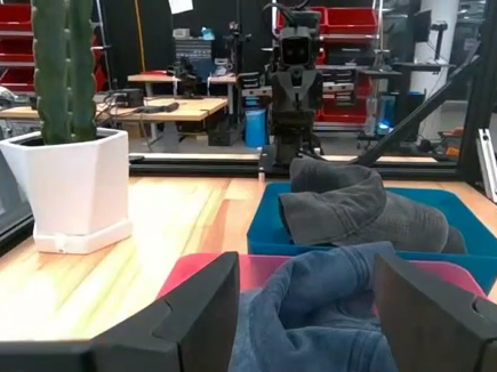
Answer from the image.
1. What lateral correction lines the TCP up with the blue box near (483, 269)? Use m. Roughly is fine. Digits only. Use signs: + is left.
-0.18
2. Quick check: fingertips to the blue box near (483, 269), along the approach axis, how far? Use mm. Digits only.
202
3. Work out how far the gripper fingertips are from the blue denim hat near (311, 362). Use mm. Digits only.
113
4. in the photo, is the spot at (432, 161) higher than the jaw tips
yes
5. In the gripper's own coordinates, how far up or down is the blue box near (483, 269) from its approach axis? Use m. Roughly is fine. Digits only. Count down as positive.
0.11
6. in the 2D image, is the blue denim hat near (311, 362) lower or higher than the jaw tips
lower
